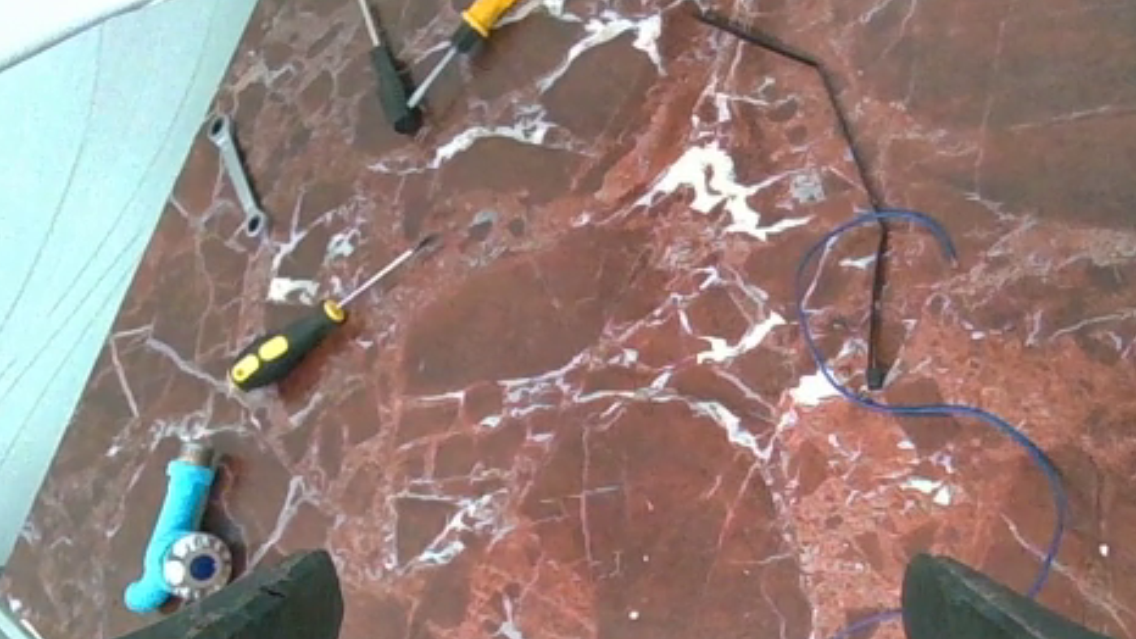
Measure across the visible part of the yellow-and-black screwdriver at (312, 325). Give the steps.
Physical size ~ 12.5 cm
Edges: (238, 385), (398, 257)
Size in pixels = sqrt((398 - 238)**2 + (385 - 257)**2) = 205 px
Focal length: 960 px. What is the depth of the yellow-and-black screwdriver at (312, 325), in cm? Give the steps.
Depth = focal length * physical size / size in pixels = 960 * 12.5 / 205 = 58.5 cm
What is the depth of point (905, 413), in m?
0.370
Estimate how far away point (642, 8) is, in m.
0.506
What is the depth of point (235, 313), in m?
0.640
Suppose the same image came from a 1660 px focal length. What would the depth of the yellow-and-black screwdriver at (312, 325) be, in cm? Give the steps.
Depth = focal length * physical size / size in pixels = 1660 * 12.5 / 205 = 101.2 cm
